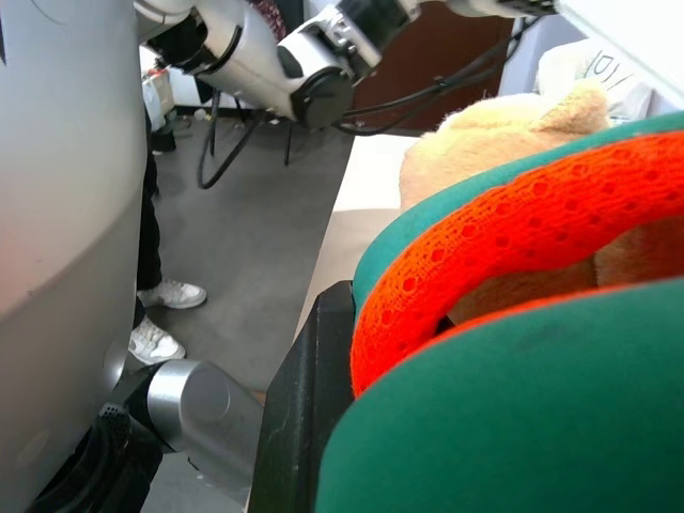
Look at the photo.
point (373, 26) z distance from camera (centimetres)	34.1
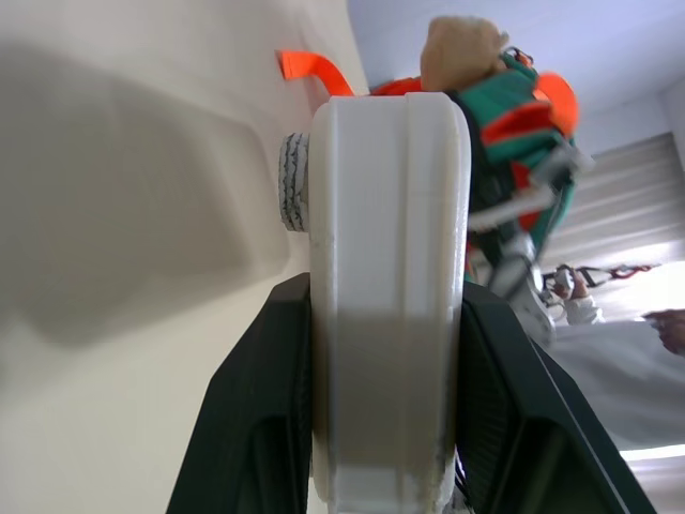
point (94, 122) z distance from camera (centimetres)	14.1
